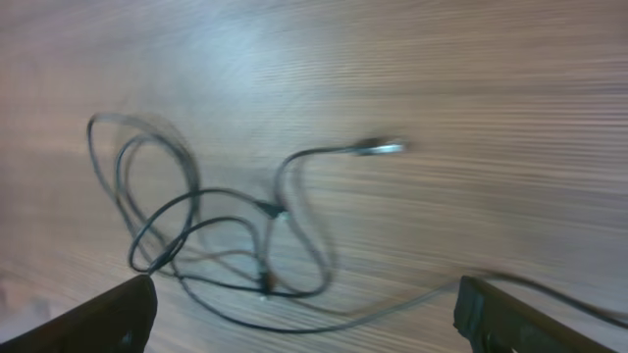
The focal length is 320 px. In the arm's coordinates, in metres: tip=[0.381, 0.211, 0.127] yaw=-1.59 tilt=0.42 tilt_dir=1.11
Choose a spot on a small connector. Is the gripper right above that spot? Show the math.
Small connector: at (371, 146)
Spot straight below the gripper: (387, 179)
Error right in the image ~ -0.012 m
Error up in the image ~ 0.023 m
Image right, in the arm's axes = (cos(yaw), sin(yaw)) = (cos(-1.59), sin(-1.59)) = (-0.019, -1.000)
Image up, in the arm's axes = (-sin(yaw), cos(yaw)) = (1.000, -0.019)
Move = error right * image right + error up * image up = -0.012 * (-0.019, -1.000) + 0.023 * (1.000, -0.019) = (0.023, 0.012) m
New position = tip + move = (0.381, 0.211) + (0.023, 0.012) = (0.404, 0.223) m
Length of the move = sqrt(0.023**2 + 0.012**2) = 0.026 m
Lined up (within 0.02 m)? 0.026 >= 0.02, so no
